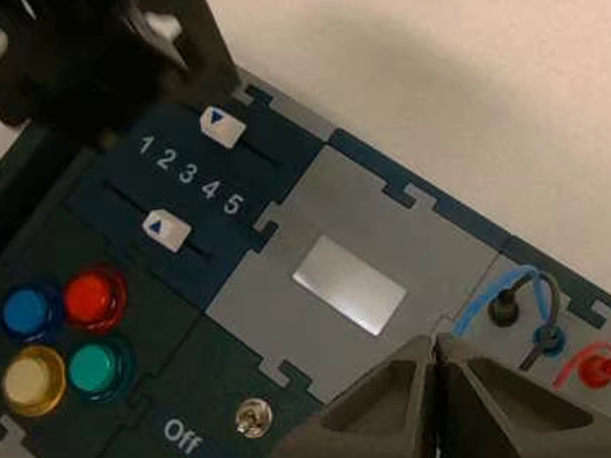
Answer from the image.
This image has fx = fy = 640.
Estimate the distance from the camera to the point at 608,20.
(A) 0.372 meters (B) 0.227 meters
=> (A)
Tell me the distance from the viewpoint to the top slider @ 220,126.
(A) 0.161 meters (B) 0.080 meters (C) 0.325 meters
=> (C)
So which is further, the point at 53,157 or the point at 324,231?
(A) the point at 324,231 (B) the point at 53,157
=> (B)
How far away does the point at 297,244 sit from the point where this was shot?
(A) 0.301 meters (B) 0.475 meters (C) 0.191 meters
=> (A)
Give an estimate of the distance between the point at 297,244 and the top slider @ 220,126.
(A) 0.136 meters (B) 0.073 meters
=> (B)
What distance is the point at 75,415 from the camera at?
(A) 0.183 meters (B) 0.310 meters (C) 0.525 meters (D) 0.888 meters
=> (B)
How far back from the lens is the point at 211,160?
(A) 0.324 meters (B) 0.204 meters
=> (A)
What's the depth to the point at 213,180?
(A) 0.214 meters (B) 0.321 meters
=> (B)
